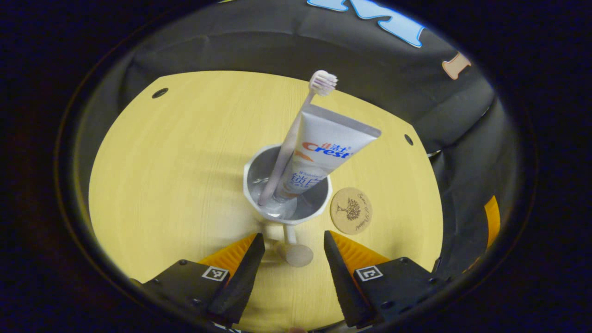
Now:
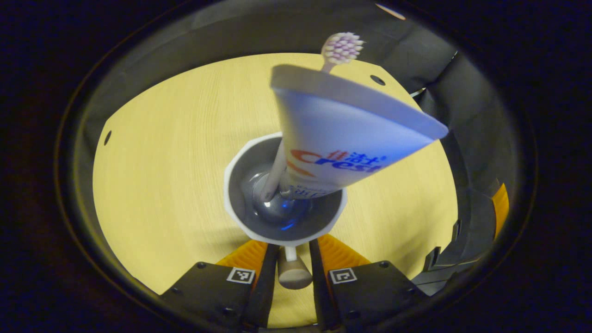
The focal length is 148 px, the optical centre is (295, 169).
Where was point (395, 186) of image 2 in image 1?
[406, 219]
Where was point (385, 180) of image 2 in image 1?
[401, 213]
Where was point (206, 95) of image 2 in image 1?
[292, 107]
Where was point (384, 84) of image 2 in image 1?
[412, 144]
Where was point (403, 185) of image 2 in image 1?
[410, 220]
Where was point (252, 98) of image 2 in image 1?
hidden
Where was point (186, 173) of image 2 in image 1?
hidden
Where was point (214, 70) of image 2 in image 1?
[296, 87]
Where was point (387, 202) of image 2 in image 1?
[400, 228]
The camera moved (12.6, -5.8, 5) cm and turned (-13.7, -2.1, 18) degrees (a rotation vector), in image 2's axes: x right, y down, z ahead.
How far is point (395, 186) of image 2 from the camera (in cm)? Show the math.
Match in image 1: (406, 219)
Lens distortion: too large to triangulate
Depth by eye ≈ 24.5 cm
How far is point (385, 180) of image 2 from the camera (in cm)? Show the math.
Match in image 1: (401, 213)
Lens distortion: too large to triangulate
Depth by eye ≈ 24.5 cm
